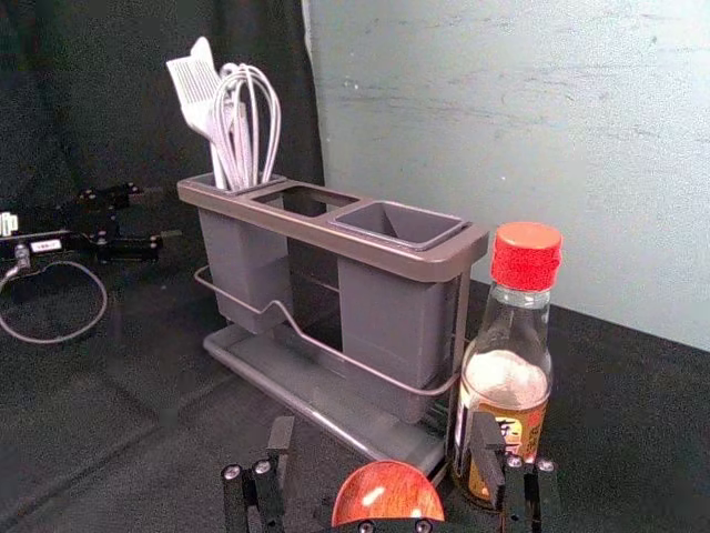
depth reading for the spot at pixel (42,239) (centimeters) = 36.8
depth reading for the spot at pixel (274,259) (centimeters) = 34.0
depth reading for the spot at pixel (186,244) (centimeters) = 57.3
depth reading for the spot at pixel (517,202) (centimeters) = 75.1
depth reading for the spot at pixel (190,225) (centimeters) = 62.2
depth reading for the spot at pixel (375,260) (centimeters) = 21.9
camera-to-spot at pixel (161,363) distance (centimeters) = 37.6
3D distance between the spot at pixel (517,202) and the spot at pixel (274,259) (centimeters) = 54.6
